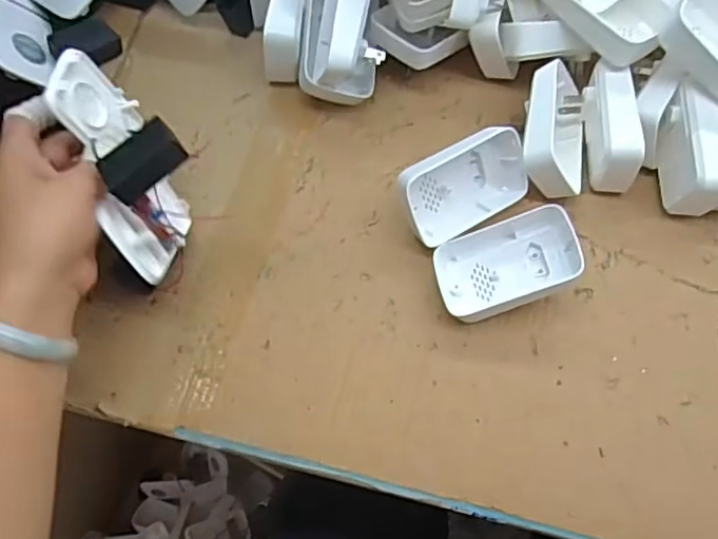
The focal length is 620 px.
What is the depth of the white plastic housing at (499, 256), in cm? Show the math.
Edge pixels: (439, 291), (578, 238)
Physical size ≈ 10.4 cm
Apparent size = sqrt((578 - 439)^2 + (291 - 238)^2) = 149 px
Distance from the camera = focal length * physical size / apparent size = 620 * 10.4 / 149 = 43.3 cm
